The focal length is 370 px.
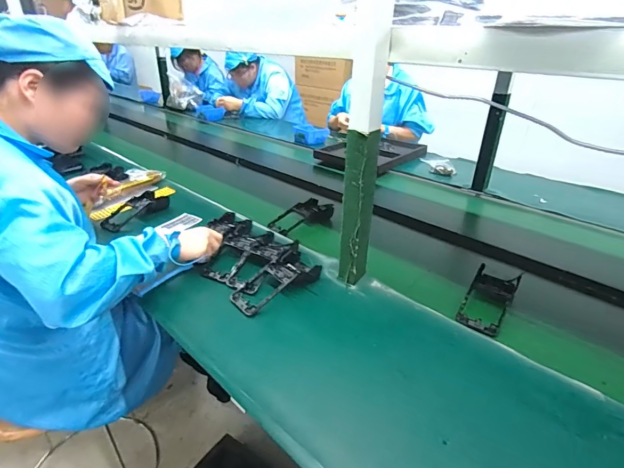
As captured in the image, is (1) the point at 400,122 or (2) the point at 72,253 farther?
(1) the point at 400,122

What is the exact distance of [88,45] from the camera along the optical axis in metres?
0.770

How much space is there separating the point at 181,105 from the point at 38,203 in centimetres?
179.4

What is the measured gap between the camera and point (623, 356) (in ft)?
2.310

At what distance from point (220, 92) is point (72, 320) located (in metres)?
2.186

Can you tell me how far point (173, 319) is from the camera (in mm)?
668

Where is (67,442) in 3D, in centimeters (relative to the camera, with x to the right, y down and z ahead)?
(-78.6, 66.9, 118.7)

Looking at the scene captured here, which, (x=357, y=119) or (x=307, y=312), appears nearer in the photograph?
(x=357, y=119)

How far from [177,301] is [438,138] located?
156.0cm

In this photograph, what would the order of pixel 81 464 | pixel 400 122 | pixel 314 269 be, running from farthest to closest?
pixel 400 122
pixel 81 464
pixel 314 269

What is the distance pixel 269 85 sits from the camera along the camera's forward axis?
2.230m

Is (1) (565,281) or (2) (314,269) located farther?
(1) (565,281)

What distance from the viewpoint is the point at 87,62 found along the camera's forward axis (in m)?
0.727

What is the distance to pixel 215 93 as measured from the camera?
2477mm

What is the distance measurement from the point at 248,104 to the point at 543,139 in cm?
151.3

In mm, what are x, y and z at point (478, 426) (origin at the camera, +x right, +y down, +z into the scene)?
(227, 264, 520)

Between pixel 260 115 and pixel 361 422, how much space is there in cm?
196.7

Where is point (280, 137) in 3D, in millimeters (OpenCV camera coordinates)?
(-209, -634, 2440)

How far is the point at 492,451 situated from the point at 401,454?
0.127 m

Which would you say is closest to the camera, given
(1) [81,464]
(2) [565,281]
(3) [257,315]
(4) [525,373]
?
(4) [525,373]

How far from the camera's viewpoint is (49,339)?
0.727 metres

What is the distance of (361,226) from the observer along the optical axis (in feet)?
2.255

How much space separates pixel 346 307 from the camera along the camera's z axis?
686 millimetres
